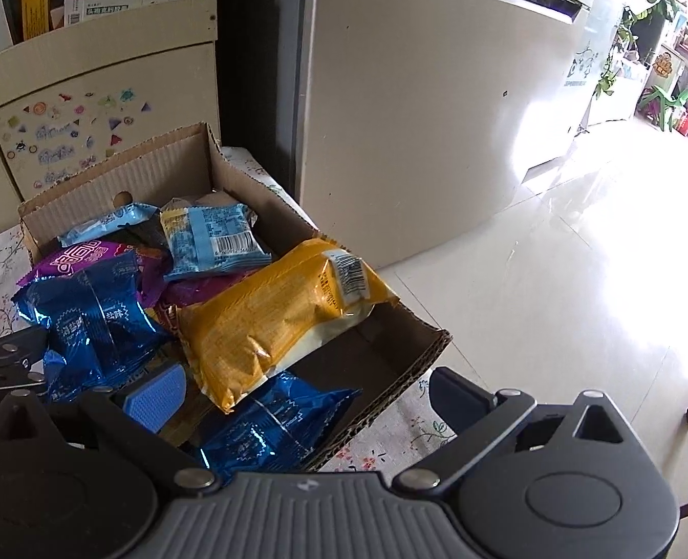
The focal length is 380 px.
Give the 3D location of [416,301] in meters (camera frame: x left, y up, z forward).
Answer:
(-0.135, -0.041, 0.703)

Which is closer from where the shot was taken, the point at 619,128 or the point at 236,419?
the point at 236,419

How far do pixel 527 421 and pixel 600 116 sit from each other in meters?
2.117

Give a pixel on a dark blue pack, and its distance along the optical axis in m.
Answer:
(268, 426), 0.171 m

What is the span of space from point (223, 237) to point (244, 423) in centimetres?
13.0

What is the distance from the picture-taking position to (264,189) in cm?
29.8

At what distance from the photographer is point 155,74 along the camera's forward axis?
33.5 cm

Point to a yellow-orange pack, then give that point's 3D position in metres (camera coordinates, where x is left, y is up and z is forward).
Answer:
(278, 314), at (0.033, -0.018, 0.194)

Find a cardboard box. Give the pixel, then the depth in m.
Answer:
(166, 160), 0.313 m

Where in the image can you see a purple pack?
(84,257)

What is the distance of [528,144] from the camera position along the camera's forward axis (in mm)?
709

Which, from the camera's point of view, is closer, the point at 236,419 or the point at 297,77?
the point at 236,419

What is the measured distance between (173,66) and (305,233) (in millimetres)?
260

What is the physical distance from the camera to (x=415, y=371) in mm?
196

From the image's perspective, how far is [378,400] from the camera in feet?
0.611

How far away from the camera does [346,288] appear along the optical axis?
22.3 centimetres

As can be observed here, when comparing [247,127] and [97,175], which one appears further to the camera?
[247,127]

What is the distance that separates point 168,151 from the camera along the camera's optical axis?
31.0cm

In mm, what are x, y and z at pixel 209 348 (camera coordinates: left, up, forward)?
(68, -35, 182)

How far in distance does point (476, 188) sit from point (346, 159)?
360mm

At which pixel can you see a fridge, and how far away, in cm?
[422, 109], 46.0 cm

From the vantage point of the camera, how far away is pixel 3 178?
0.945 feet
